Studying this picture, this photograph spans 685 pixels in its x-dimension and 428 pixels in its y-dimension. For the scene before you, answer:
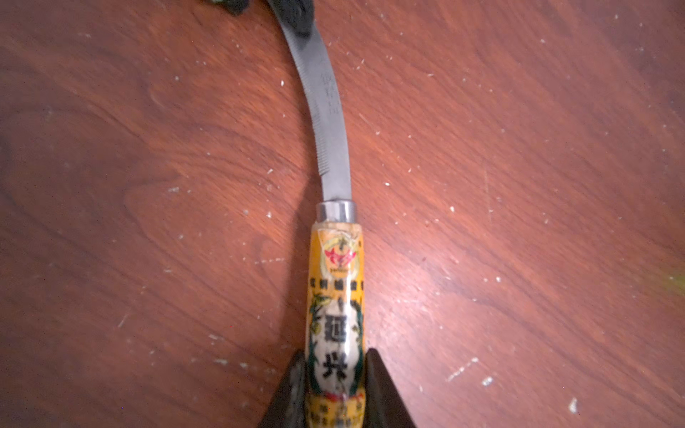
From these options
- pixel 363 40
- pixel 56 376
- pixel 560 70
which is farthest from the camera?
pixel 560 70

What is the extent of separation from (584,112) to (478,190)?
0.094 metres

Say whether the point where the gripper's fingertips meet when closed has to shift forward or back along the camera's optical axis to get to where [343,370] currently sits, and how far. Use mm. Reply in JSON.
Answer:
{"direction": "back", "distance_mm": 17}

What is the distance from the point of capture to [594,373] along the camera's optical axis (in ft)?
0.433

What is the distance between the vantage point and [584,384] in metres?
0.130

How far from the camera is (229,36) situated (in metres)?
0.105

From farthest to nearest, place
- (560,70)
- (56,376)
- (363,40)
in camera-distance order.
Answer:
1. (560,70)
2. (363,40)
3. (56,376)

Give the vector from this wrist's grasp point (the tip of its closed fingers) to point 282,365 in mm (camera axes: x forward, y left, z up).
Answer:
(3, 22, -4)

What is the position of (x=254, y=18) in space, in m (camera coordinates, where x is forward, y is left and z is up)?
(0.108, 0.037, 0.086)

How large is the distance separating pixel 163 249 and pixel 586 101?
0.242m

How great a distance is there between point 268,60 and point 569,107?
0.578ft

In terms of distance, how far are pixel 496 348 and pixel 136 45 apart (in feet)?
0.676

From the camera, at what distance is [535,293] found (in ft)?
0.421

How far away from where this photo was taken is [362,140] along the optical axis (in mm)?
115

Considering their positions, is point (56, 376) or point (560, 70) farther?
point (560, 70)

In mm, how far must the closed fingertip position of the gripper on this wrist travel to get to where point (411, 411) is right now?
46

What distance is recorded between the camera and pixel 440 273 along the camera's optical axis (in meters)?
0.117

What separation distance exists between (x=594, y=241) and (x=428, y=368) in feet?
0.408

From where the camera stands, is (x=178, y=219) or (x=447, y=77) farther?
(x=447, y=77)

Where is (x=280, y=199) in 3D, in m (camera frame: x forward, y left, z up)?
(0.104, 0.024, 0.009)

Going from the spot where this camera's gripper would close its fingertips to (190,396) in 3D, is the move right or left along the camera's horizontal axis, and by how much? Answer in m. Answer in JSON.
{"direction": "left", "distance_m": 0.055}

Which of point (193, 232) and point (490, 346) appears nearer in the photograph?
point (193, 232)

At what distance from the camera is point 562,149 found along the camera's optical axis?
14.2cm

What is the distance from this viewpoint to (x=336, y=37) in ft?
0.382

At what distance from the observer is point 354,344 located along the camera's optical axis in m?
0.080

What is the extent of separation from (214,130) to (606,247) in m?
0.221

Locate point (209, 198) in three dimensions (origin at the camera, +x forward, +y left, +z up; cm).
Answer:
(9.8, 5.2, 0.9)
